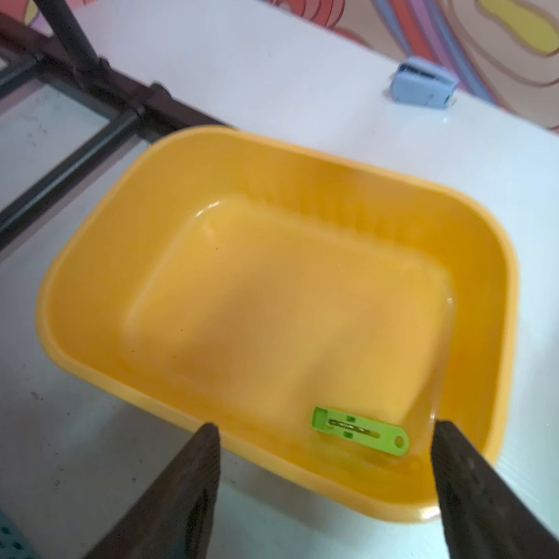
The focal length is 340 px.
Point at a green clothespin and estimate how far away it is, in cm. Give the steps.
Pixel: (359, 430)
Edge pixels: (312, 417), (410, 445)
Apparent span = √((410 - 312)² + (445 - 417)²) = 102 px
Actual span ≈ 5.5 cm
Distance = focal length · actual span / apparent span = 340 · 5.5 / 102 = 18.3 cm
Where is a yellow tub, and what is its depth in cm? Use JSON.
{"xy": [86, 290], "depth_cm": 19.9}
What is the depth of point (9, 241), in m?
0.25
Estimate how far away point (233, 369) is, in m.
0.22
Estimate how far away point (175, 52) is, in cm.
39.8
